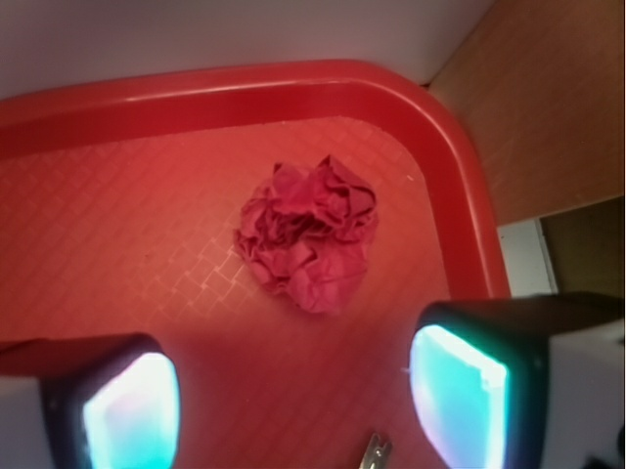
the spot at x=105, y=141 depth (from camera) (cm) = 13.0
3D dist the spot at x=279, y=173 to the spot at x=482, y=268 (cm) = 8.9
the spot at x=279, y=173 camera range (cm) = 8.5
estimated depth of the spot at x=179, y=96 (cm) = 12.3
